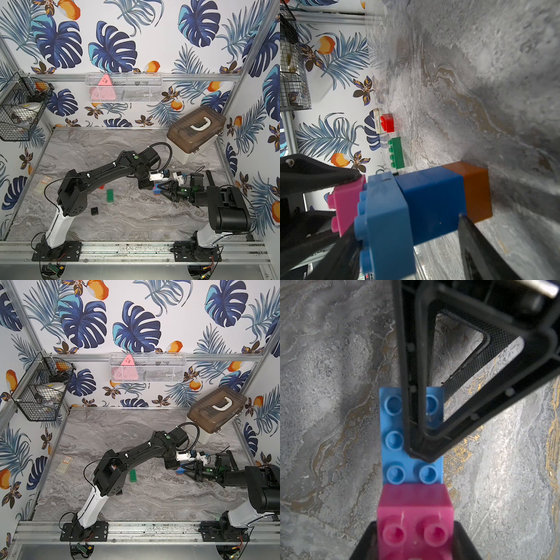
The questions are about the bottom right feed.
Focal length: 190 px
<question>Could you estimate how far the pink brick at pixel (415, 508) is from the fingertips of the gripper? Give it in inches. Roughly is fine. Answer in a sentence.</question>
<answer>The pink brick at pixel (415, 508) is 1 inch away.</answer>
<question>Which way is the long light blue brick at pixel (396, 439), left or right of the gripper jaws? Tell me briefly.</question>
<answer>My answer: left.</answer>
